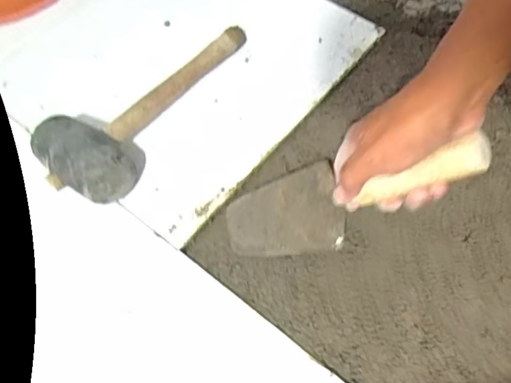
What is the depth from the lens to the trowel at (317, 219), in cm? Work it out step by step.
Edge pixels: (226, 218), (489, 167)
Physical size across the view ~ 25.8 cm
Size in the image = sqrt((489 - 226)**2 + (218 - 167)**2) = 268 px
Focal length ~ 480 px
Depth = focal length * physical size / size in the image = 480 * 25.8 / 268 = 46.2 cm
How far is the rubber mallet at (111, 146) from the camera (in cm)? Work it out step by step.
Edge pixels: (31, 148), (246, 41)
Physical size across the view ~ 29.2 cm
Size in the image = sqrt((246 - 31)**2 + (148 - 41)**2) = 240 px
Depth = focal length * physical size / size in the image = 480 * 29.2 / 240 = 58.4 cm
